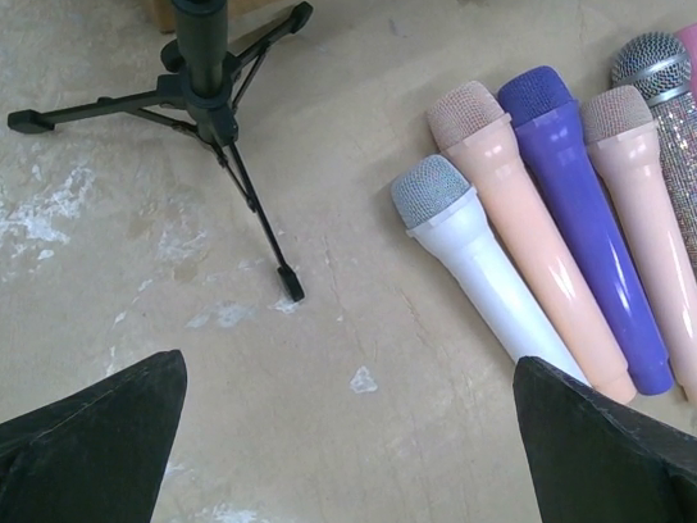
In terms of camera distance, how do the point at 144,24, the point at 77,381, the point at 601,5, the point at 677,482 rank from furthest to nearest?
the point at 601,5
the point at 144,24
the point at 77,381
the point at 677,482

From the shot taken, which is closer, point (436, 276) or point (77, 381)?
point (77, 381)

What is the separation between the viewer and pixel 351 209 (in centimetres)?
35.5

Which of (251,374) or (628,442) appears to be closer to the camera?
(628,442)

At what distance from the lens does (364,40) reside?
36.7 cm

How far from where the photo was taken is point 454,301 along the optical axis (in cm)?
36.4

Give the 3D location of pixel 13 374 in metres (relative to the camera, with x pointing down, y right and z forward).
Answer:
(0.062, -0.182, 0.307)

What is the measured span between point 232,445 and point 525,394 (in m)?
0.236

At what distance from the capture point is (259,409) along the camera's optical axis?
332 mm

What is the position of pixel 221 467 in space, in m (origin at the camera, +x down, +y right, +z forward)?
(0.120, -0.074, 0.325)

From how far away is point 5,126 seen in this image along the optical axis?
31.7 cm

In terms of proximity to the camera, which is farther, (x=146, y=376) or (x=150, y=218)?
(x=150, y=218)

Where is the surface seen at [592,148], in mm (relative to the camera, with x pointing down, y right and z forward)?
(-76, 163, 362)

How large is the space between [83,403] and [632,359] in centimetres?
35.5

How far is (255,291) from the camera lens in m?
0.338

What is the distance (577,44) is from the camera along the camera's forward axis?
40.2cm

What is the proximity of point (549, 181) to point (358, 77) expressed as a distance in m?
0.141

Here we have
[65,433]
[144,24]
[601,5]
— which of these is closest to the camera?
[65,433]

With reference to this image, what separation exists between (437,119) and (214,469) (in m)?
0.248

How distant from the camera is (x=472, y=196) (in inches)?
12.76

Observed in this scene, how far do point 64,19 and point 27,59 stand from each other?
3.2cm

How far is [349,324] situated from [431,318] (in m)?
0.055

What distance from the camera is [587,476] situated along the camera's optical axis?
9.5 cm
